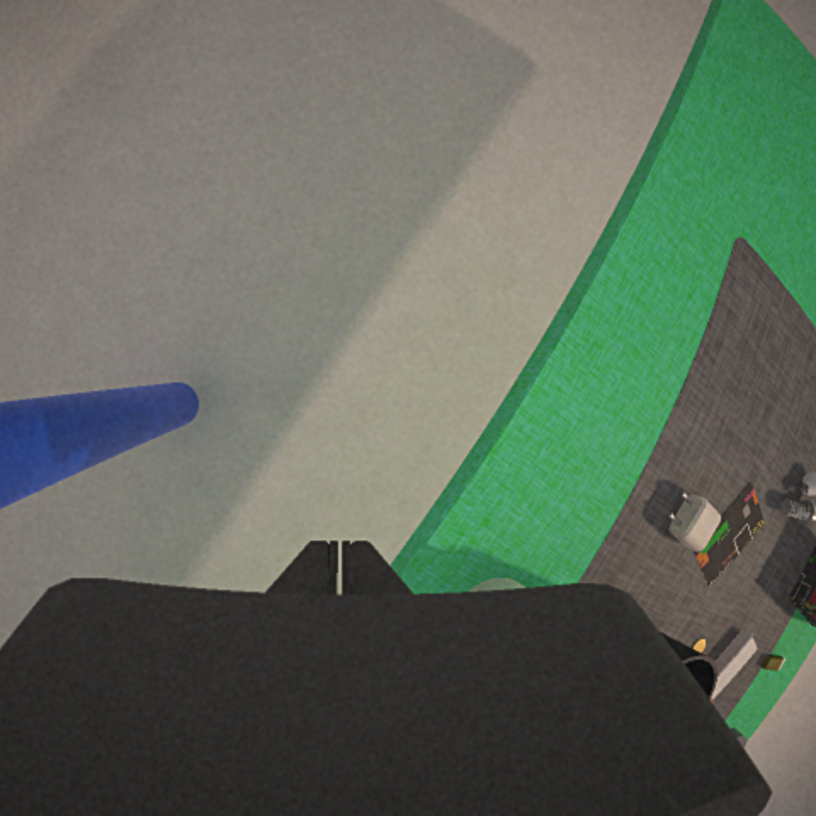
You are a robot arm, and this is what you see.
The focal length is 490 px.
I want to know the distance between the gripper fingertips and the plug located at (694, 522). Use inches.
12.6 inches.

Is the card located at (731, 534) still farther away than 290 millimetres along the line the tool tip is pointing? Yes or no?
No.

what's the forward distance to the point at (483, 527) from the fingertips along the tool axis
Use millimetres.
172 millimetres.

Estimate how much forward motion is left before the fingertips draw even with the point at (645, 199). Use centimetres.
22.7 centimetres.

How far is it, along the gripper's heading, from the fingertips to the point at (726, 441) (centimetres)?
19.4 centimetres.

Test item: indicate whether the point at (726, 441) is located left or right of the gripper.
Right.

